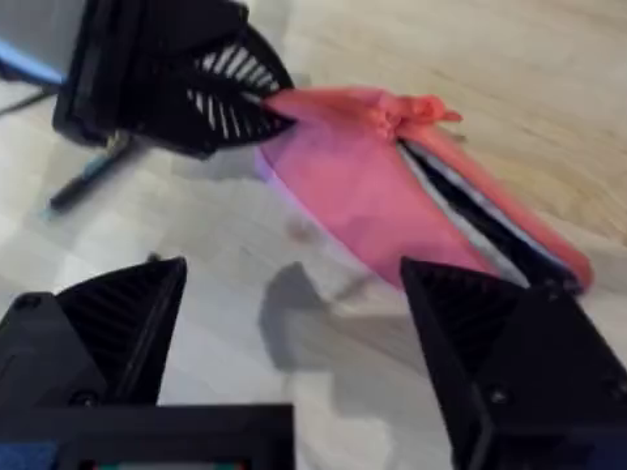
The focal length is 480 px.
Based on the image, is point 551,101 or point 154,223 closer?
point 551,101

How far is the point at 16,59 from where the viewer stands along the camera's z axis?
0.640ft

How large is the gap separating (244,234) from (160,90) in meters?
0.14

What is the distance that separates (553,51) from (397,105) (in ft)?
0.49

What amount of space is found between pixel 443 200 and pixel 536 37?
0.16m

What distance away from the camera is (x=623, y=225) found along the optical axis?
32.1 centimetres

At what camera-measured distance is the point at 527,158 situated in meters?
0.33

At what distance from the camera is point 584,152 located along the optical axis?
1.077 feet

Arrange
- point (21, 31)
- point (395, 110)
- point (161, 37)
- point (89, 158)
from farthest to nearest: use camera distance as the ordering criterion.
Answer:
1. point (89, 158)
2. point (395, 110)
3. point (161, 37)
4. point (21, 31)

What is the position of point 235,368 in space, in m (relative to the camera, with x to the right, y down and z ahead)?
(-0.059, 0.100, 0.356)

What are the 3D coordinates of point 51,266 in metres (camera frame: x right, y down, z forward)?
(-0.220, 0.027, 0.389)

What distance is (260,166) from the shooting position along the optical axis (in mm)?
366

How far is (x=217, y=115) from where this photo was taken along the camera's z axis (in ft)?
0.88

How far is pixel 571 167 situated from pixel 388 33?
0.524 ft

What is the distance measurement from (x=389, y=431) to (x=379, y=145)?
198 millimetres

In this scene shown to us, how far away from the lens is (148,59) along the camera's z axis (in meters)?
0.24

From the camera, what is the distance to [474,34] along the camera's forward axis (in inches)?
13.65

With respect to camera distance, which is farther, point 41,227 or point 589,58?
point 41,227

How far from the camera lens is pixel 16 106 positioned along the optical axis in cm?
40.9

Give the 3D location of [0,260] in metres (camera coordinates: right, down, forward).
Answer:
(-0.270, 0.022, 0.398)

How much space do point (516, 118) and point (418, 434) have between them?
22.7cm

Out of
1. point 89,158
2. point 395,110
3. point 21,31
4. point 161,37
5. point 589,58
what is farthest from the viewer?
point 89,158

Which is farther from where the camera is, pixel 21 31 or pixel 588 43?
pixel 588 43
